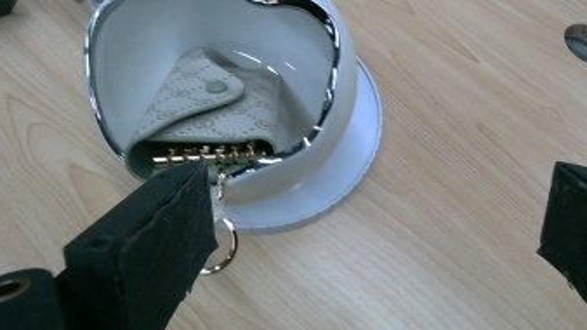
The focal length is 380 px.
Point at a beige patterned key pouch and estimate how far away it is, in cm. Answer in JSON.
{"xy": [209, 122], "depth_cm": 17.1}
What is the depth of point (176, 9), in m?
0.22
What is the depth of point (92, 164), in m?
0.24
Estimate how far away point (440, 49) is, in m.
0.32
